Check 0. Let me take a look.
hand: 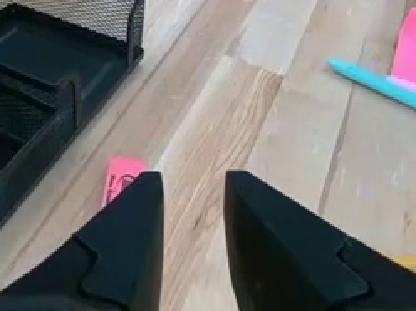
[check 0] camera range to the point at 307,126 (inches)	13.5
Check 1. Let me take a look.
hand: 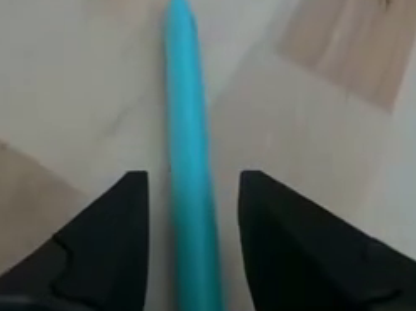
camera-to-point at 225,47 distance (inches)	5.8
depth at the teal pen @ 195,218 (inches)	4.5
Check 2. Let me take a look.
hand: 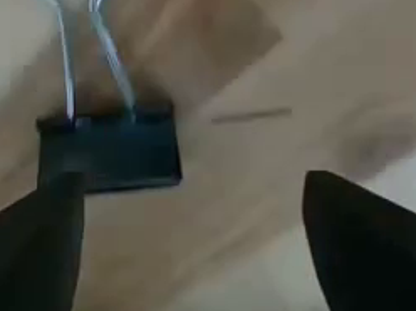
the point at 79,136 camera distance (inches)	4.9
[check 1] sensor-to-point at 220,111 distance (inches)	5.4
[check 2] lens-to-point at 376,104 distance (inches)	5.1
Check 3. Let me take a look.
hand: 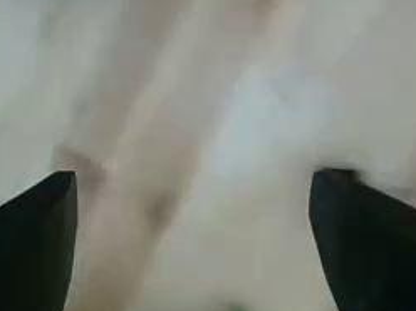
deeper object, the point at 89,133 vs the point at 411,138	point at 89,133
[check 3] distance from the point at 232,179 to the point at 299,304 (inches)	2.7
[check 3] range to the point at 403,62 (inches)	10.0
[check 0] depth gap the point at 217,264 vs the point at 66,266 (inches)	7.8
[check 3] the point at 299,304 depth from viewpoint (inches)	10.8
